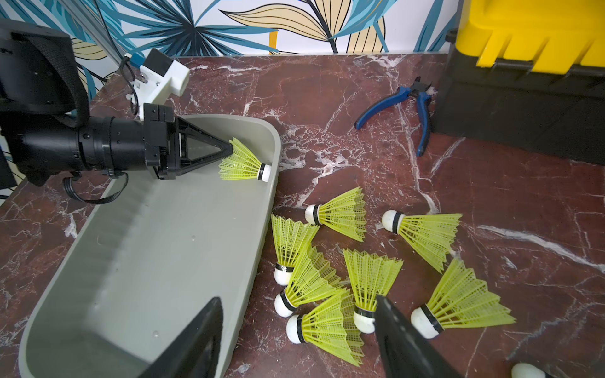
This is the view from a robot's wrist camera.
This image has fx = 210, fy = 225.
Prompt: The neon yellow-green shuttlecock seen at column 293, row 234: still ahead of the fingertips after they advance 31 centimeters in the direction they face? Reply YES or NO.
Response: NO

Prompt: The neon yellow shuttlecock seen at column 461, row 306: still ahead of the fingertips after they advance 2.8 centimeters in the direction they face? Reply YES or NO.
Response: YES

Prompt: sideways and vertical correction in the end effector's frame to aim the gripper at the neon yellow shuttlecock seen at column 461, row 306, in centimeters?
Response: right 15.3 centimeters, down 9.6 centimeters

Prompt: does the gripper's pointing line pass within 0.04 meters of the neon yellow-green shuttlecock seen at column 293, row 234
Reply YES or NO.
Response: NO

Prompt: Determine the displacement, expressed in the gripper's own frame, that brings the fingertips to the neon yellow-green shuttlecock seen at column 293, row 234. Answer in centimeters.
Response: left 0.7 centimeters, down 7.2 centimeters, forward 13.9 centimeters

